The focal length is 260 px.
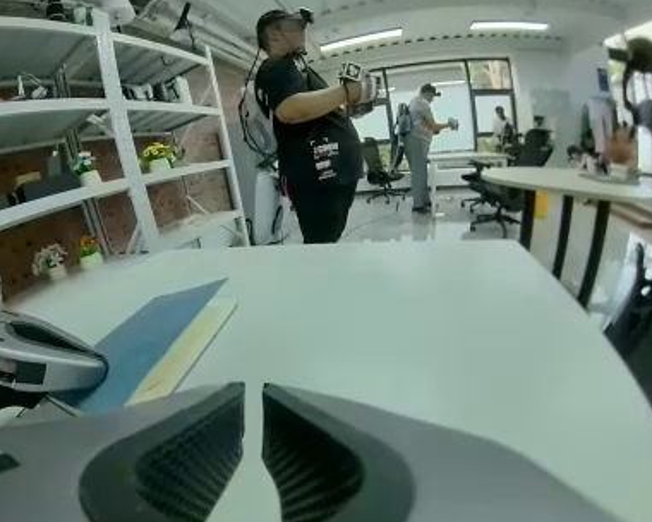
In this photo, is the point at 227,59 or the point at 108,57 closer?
the point at 108,57

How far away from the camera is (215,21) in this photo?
89.08 inches

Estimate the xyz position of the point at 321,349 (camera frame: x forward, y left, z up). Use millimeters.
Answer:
(243, 2, -83)

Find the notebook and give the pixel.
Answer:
(148, 325)

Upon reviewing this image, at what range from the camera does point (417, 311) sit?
0.940ft

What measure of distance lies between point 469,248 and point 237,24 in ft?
13.005

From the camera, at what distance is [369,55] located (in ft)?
14.369

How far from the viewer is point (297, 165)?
1.070 meters

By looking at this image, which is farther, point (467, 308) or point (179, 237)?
point (179, 237)

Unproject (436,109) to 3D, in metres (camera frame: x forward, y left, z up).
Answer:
(4.763, -2.300, 2.901)

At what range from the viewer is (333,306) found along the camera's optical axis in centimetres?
30.9

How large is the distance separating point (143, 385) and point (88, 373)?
0.207 ft

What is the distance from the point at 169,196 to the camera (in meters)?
2.005

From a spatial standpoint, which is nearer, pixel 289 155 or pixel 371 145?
pixel 289 155

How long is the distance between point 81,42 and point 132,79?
752 mm

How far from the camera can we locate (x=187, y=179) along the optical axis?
7.431ft

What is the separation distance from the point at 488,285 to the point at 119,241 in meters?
2.095

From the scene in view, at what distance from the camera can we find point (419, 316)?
279 millimetres
